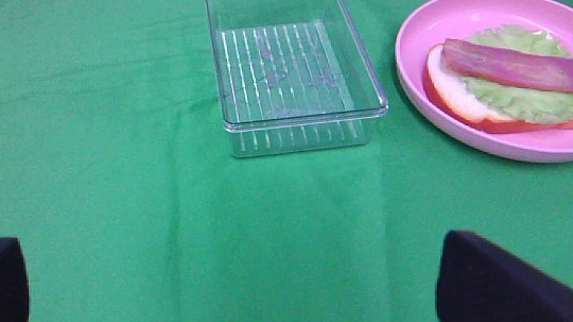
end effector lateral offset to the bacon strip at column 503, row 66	right by 24cm
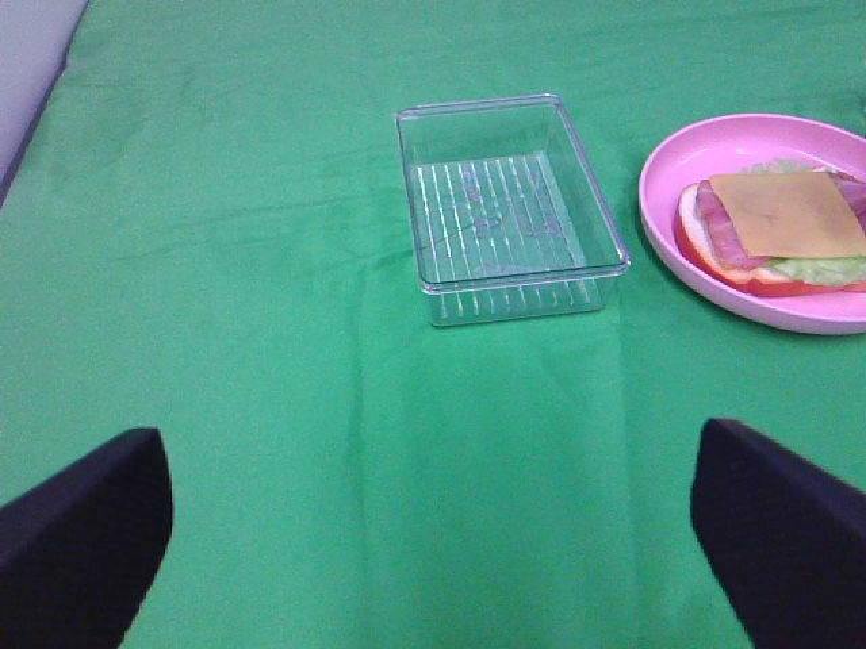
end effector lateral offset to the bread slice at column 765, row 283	right by 22cm
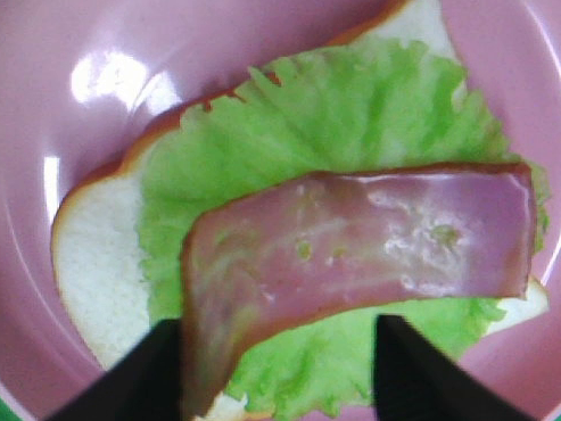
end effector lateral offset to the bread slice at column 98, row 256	left by 5cm
